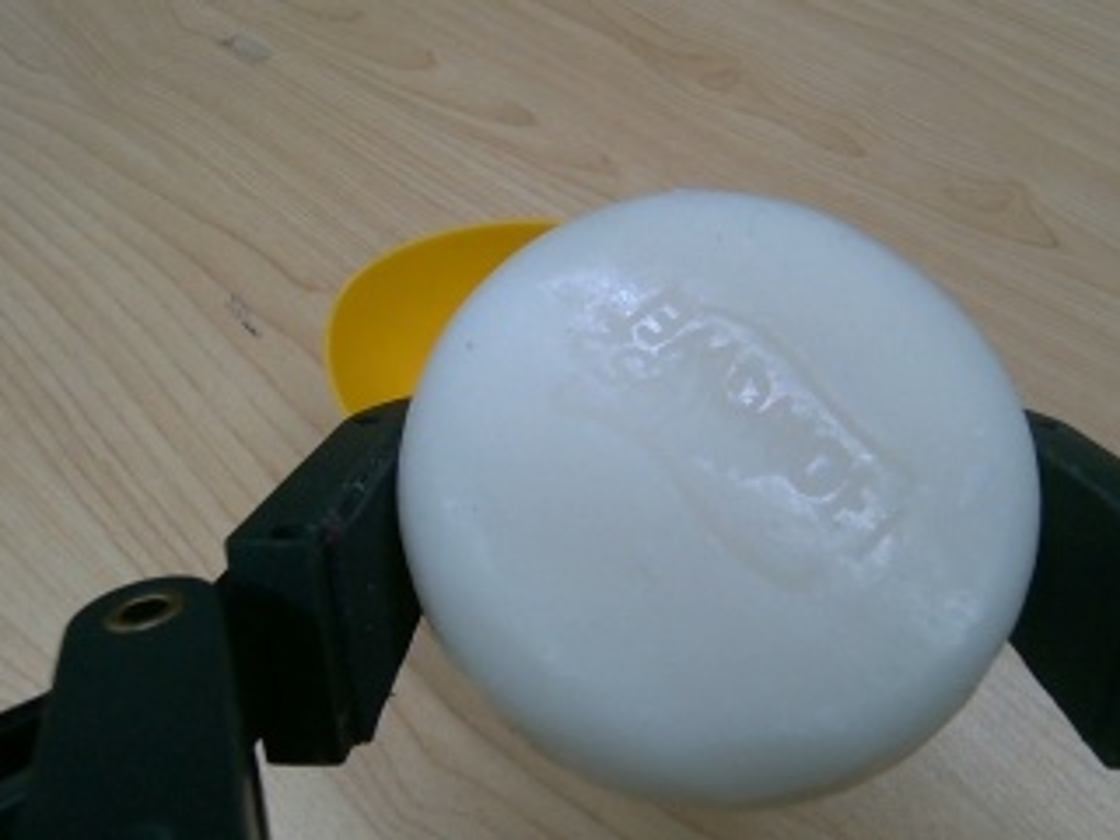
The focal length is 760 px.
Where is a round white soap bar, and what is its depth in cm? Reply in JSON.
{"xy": [719, 456], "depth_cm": 6.9}
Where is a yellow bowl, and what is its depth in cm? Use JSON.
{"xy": [400, 299], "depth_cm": 16.5}
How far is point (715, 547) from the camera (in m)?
0.07
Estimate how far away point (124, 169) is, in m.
0.25
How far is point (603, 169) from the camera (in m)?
0.25
